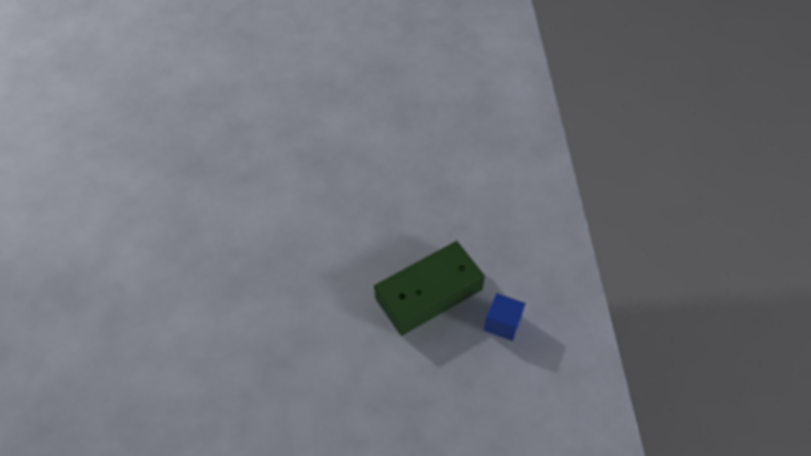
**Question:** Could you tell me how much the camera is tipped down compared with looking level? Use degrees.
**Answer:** 56 degrees

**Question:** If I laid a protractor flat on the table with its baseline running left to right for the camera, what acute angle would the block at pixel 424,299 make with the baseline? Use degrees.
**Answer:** 32 degrees

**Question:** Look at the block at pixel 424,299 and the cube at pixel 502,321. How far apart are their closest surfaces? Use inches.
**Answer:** 0.8 inches

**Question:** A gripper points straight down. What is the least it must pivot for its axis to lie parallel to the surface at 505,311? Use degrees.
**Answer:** 90 degrees

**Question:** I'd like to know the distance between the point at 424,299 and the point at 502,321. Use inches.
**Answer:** 2.8 inches

